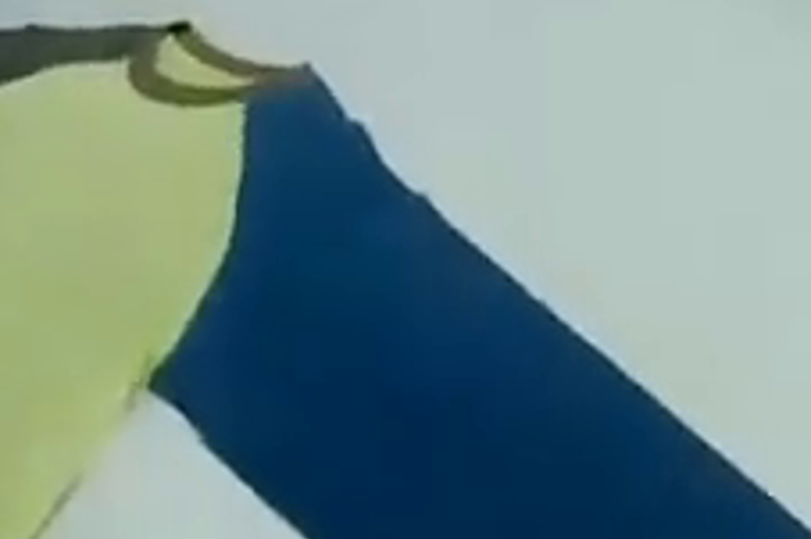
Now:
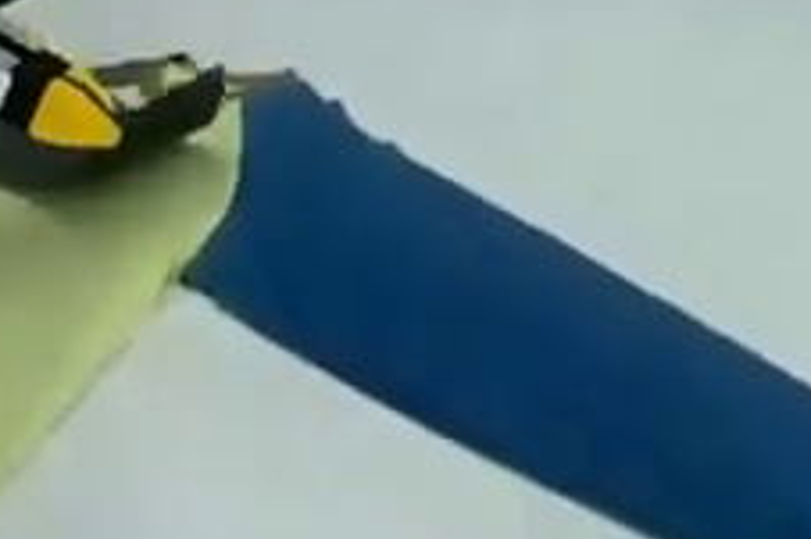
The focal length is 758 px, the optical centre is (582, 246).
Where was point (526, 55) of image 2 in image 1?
[597, 75]
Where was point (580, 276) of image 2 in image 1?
[660, 441]
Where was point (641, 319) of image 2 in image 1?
[732, 515]
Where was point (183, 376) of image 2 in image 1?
[151, 538]
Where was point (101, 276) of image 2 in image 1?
[55, 358]
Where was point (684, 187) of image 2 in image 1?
[786, 304]
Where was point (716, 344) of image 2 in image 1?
out of view
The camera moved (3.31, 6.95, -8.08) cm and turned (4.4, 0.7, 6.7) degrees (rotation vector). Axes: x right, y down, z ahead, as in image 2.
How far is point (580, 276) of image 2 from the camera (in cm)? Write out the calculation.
Same point in image 1: (660, 441)
Lens distortion: small
Corrected for the turn = (660, 441) rotated by (-4.4, -0.7, -6.7) degrees = (678, 494)
Disparity in y = 494 - 276 = 218 px
Pixels from centre = 494 - 246 = 248 px
Depth = (focal length × move down - pixels from centre × move ahead) / disparity = (758 × 6.95 - 248 × (-8.08)) / 218 = (5268.1 - (-2003.84)) / 218 = 7271.94 / 218 = 33.4 cm
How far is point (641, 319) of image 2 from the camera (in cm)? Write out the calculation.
Same point in image 1: (732, 515)
Lens distortion: too large to triangulate
Estimated depth ≈ 30.7 cm
